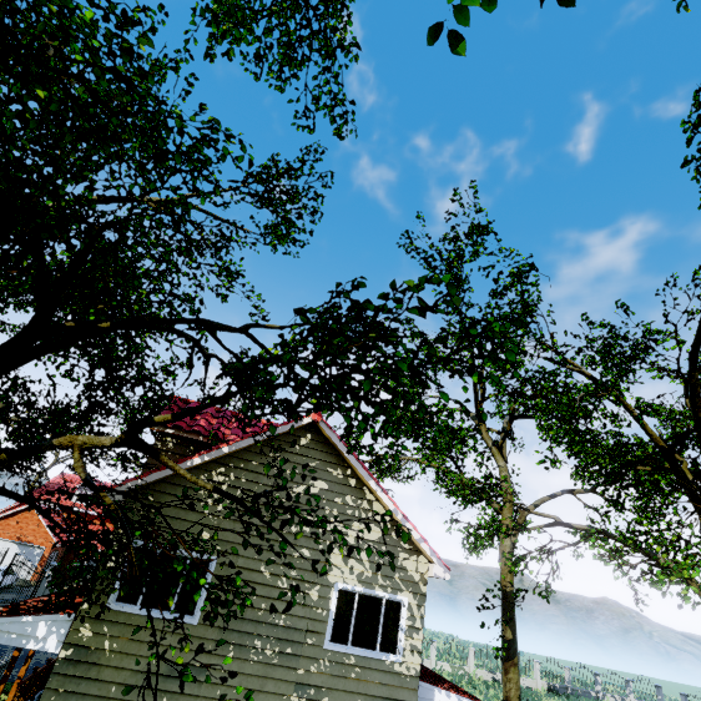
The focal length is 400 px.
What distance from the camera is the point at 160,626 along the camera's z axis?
343 inches

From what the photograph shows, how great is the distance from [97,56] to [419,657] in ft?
45.3

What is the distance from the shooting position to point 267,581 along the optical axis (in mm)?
9634

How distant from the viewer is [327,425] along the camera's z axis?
1145cm

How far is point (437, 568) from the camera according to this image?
417 inches

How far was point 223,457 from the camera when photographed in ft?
34.8

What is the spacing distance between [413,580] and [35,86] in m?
12.6

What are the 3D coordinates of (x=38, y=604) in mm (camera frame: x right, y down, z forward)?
(-7774, 6330, 9716)

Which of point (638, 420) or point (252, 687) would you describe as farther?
point (638, 420)

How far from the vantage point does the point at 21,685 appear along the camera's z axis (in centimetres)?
1115

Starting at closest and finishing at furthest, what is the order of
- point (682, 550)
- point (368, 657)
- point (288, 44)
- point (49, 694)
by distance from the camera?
point (49, 694), point (368, 657), point (682, 550), point (288, 44)

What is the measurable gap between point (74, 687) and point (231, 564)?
6.41 meters

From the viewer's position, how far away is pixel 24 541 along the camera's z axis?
33.5 m

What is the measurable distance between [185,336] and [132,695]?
7.90 m

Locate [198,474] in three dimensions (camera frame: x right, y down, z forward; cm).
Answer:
(-394, 324, 1024)

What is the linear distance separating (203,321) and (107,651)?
24.0 ft

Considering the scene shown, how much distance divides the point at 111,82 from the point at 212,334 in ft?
15.5

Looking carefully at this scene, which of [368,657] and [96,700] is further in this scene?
[368,657]

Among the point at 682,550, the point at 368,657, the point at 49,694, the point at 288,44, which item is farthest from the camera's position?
the point at 288,44

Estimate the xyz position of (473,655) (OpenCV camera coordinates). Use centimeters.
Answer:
(1000, 2501, 3228)

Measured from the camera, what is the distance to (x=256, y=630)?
9.15 m

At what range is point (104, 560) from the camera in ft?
21.7

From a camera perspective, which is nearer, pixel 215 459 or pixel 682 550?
pixel 215 459
